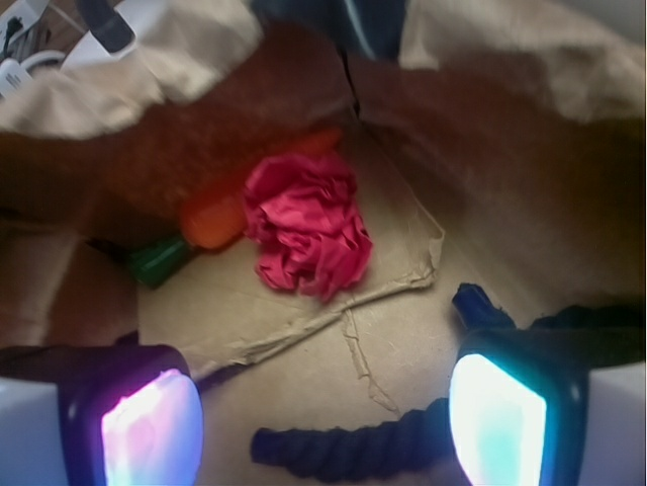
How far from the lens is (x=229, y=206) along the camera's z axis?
0.546ft

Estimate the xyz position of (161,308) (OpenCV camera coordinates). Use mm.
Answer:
(-77, 32, 173)

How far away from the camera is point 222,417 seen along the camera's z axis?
5.71 inches

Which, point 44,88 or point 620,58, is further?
point 44,88

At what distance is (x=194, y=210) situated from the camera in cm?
16.7

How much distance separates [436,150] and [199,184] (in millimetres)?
117

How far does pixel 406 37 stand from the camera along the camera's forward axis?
0.253ft

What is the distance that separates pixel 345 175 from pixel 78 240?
4.49 inches

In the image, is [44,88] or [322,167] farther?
[322,167]

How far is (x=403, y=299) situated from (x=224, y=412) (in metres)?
0.094

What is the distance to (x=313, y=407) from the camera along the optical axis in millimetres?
137

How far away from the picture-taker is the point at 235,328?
0.158 meters

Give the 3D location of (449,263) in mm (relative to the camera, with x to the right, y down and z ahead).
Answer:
(62, 7, 145)

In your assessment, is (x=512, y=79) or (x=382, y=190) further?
(x=382, y=190)

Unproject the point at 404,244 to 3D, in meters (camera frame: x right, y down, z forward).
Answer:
(0.045, -0.002, 0.153)

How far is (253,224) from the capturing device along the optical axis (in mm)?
143

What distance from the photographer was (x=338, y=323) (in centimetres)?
14.8

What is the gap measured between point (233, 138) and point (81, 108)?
0.254 feet

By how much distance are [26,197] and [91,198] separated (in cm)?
2.7

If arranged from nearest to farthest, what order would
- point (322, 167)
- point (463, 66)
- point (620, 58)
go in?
point (620, 58) < point (463, 66) < point (322, 167)

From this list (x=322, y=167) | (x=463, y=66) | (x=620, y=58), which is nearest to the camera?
(x=620, y=58)

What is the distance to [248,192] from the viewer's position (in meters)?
0.130

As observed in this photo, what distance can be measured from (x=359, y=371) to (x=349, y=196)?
0.073 meters
